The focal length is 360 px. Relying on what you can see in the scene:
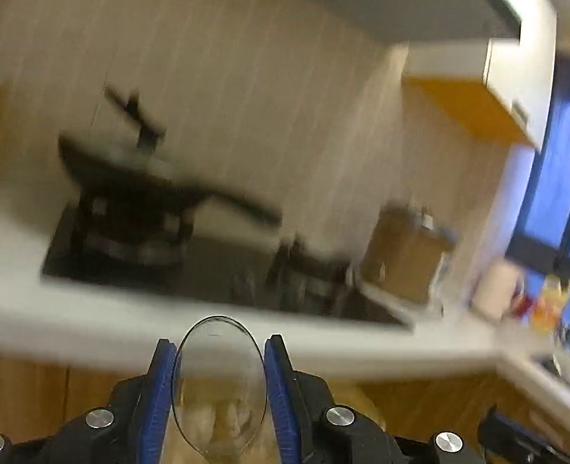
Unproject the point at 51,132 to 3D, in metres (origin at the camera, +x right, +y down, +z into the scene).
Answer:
(-0.548, -0.254, 0.724)

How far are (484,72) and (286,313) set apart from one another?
0.892m

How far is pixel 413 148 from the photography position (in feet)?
4.181

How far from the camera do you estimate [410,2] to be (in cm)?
78.8

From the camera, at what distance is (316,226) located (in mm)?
1166

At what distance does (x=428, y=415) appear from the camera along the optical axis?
80.6 centimetres

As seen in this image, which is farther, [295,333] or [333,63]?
[333,63]

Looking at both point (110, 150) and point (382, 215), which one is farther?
point (382, 215)

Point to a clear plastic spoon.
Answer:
(220, 388)

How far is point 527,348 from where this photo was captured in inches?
40.98

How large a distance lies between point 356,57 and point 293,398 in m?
1.164

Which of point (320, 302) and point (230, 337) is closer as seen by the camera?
point (230, 337)

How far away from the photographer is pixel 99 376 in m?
0.366

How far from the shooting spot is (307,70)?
3.268 ft

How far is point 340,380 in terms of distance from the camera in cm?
54.4

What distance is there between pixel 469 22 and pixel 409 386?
884mm

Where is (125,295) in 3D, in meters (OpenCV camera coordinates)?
(-0.202, 0.080, 0.426)

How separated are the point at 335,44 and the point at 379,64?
0.602 ft
